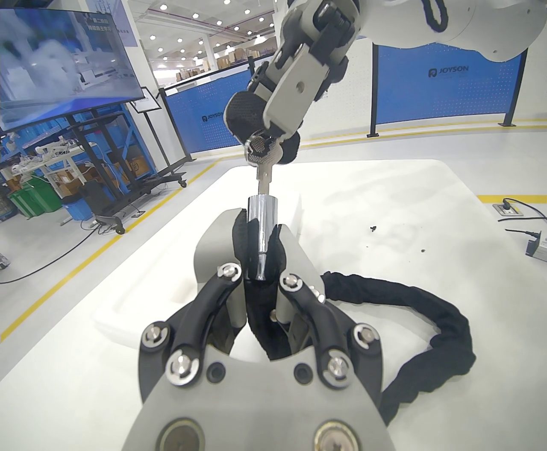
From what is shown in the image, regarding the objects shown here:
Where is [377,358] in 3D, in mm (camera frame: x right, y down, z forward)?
(37, 41, 63)

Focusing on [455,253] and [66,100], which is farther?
[66,100]

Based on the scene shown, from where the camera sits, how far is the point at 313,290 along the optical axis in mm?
85

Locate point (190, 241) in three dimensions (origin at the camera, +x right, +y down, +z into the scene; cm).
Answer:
(-11.6, 1.9, 33.1)

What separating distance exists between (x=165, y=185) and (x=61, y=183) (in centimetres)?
119.2

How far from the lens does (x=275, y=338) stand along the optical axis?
0.109 m

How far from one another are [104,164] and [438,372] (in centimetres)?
277.8

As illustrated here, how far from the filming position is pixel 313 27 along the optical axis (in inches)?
4.37

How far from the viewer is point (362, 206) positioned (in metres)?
0.383

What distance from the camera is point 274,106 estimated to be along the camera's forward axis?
0.112 metres

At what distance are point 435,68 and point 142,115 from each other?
3.539 metres

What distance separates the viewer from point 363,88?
2275 mm

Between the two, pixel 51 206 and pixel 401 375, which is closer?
pixel 401 375

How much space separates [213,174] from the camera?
2.722 meters

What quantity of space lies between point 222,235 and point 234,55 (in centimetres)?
508.9

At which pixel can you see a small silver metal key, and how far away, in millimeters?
(261, 161), 132 millimeters

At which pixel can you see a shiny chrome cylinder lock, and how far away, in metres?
(263, 213), 0.123 metres

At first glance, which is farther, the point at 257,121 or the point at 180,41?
the point at 180,41

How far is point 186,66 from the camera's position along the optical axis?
388.2 cm
